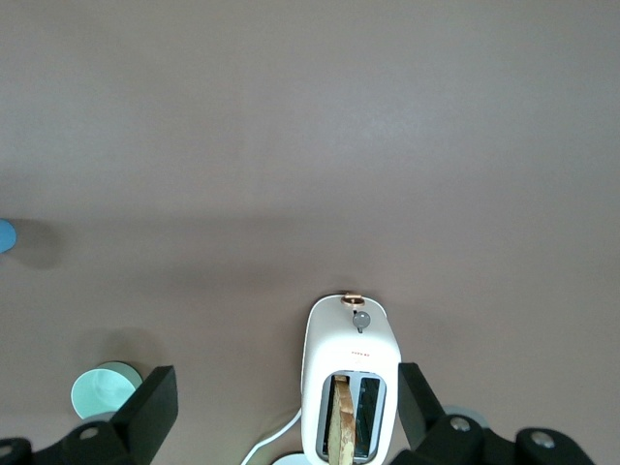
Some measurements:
What distance separates the spot at pixel x=423, y=177 from the camera? Measure in centimetres. ~61.5 cm
Depth ordering question: the spot at pixel x=299, y=92 in front of the spot at pixel x=106, y=357 relative to the camera? Write 1 for yes and 0 for no. 1
Find the distance between the spot at pixel x=114, y=229 and the camera. Measure in centimetres. ~64.3 cm
Please report the distance between the lens and the spot at pixel x=203, y=294. Measure in centimetres. ~66.4 cm
